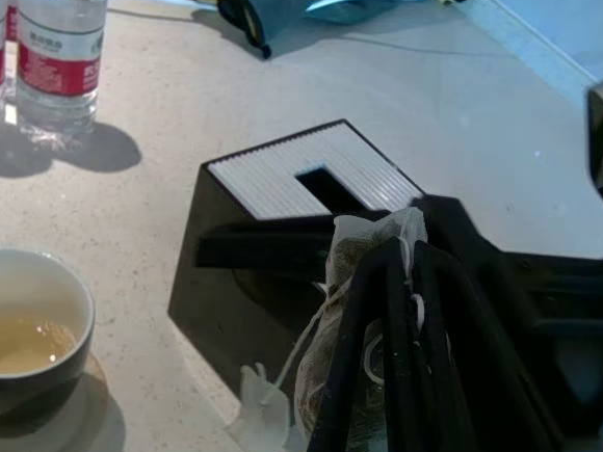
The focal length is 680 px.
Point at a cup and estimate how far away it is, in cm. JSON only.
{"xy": [3, 303], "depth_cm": 41.1}
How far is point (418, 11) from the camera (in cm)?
97.6
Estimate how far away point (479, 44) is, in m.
0.982
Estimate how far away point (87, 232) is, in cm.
54.4
